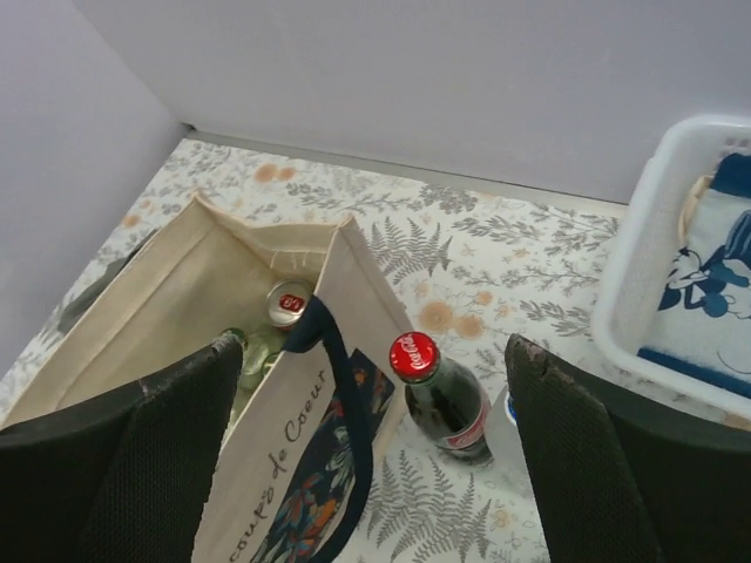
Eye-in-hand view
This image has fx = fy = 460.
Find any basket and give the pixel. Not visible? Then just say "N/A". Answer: x=641, y=275
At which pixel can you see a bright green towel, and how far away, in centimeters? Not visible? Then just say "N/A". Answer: N/A
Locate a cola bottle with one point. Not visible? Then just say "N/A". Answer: x=452, y=411
